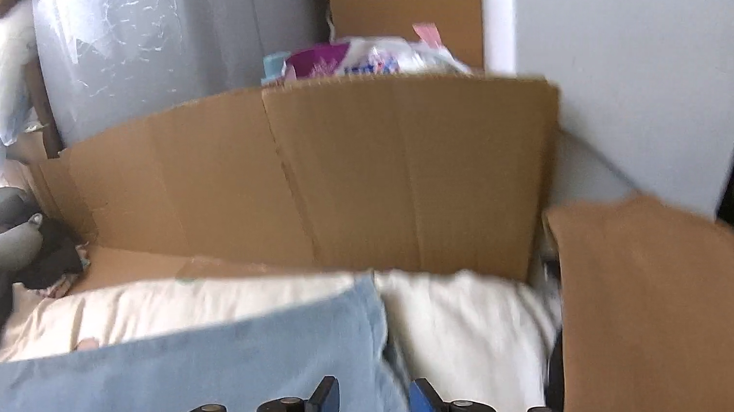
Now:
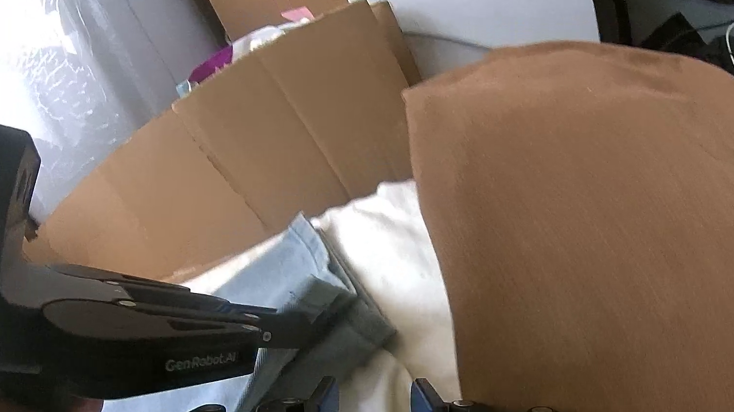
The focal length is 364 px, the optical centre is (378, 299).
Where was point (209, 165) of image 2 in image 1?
[279, 172]
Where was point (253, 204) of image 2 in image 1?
[312, 231]
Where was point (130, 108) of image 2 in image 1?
[204, 62]
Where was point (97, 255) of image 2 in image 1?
[116, 204]
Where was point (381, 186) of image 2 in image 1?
[463, 274]
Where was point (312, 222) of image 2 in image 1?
[376, 282]
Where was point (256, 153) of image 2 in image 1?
[341, 184]
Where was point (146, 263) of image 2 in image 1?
[168, 235]
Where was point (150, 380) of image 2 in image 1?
on the gripper
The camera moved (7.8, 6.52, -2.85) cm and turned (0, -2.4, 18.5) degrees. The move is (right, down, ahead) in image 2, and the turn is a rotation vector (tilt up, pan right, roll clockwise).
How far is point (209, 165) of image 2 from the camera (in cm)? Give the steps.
Same point in image 1: (279, 172)
Lens distortion: too large to triangulate
Depth by eye ~ 36.6 cm
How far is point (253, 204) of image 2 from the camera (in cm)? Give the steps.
Same point in image 1: (312, 231)
Lens distortion: too large to triangulate
Depth by eye ~ 40.9 cm
